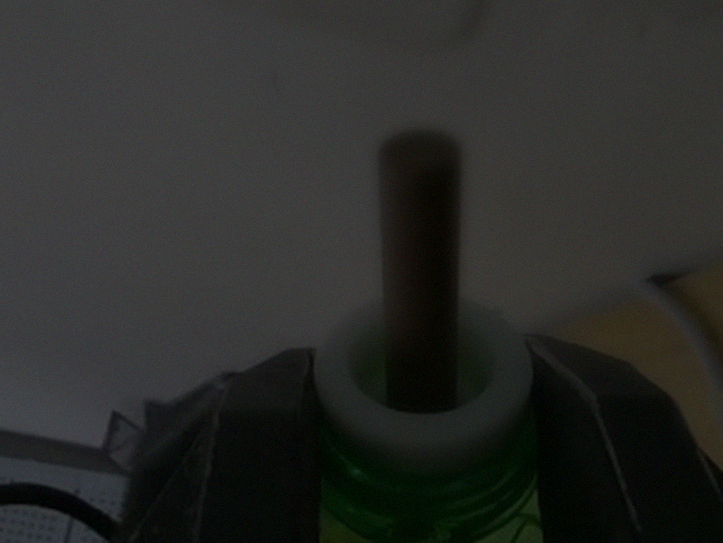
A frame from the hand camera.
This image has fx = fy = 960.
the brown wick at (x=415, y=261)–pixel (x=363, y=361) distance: 15 mm
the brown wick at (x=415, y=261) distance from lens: 85 mm
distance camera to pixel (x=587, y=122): 323 mm
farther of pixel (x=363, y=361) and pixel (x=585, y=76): pixel (x=585, y=76)
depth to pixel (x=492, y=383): 90 mm
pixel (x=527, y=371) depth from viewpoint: 91 mm
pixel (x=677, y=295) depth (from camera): 422 mm
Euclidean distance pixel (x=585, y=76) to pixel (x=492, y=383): 221 mm
